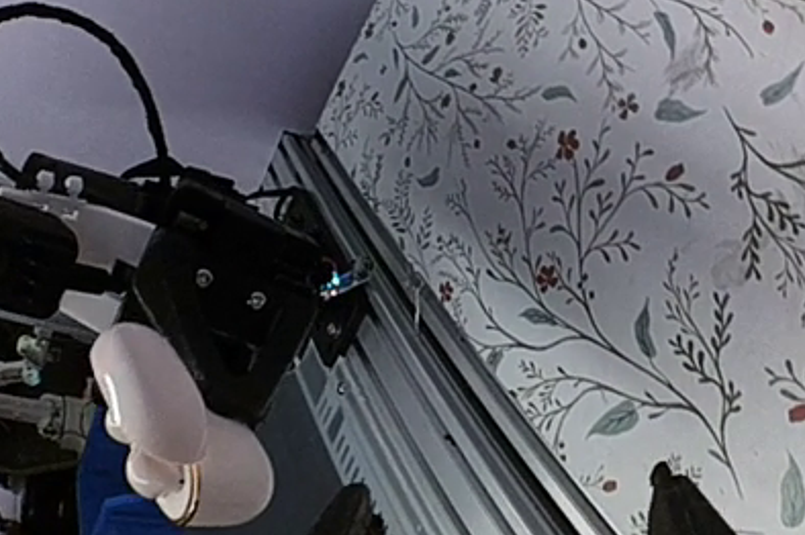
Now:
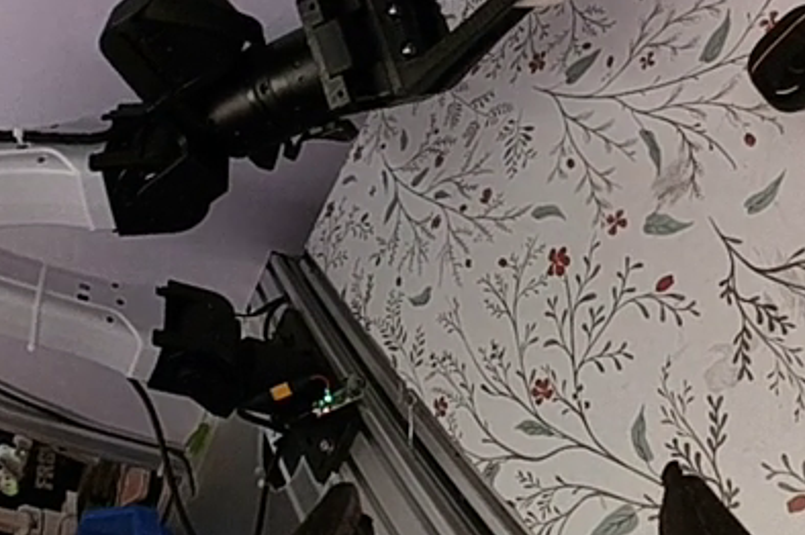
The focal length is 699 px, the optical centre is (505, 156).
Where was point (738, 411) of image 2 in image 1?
[744, 311]
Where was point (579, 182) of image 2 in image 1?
[590, 64]
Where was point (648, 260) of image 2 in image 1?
[659, 147]
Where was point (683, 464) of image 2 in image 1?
[686, 362]
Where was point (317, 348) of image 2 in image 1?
[326, 229]
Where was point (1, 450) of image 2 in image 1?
[22, 341]
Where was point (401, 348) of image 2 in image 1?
[409, 230]
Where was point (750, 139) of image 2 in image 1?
[769, 27]
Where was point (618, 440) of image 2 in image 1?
[621, 333]
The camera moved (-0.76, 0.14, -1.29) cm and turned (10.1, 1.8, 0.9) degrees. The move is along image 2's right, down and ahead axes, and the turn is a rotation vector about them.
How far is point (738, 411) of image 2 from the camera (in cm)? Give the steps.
In image 1: (744, 311)
Lens distortion: too large to triangulate
Estimated depth ≈ 28.4 cm
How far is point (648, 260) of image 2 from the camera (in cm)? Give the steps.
In image 1: (659, 147)
Lens distortion: small
With the camera's turn undone = (659, 147) rotated by (-10.1, -1.8, -0.9) degrees = (639, 269)
Shift in x = 639 - 648 = -9 px, too small to triangulate
Estimated depth ≈ 36.0 cm
